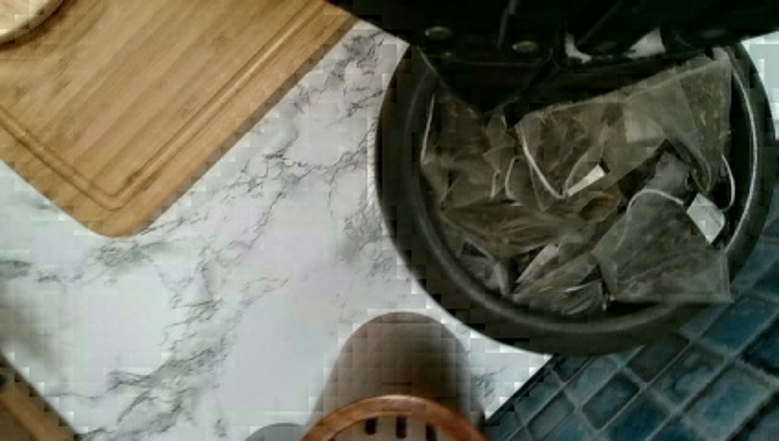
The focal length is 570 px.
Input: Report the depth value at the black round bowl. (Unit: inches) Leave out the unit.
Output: 8.8
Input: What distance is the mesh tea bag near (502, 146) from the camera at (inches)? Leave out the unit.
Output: 8.6
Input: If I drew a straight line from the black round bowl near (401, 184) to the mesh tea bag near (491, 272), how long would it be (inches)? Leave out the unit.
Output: 2.0
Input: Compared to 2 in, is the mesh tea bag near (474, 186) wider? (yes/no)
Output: No.
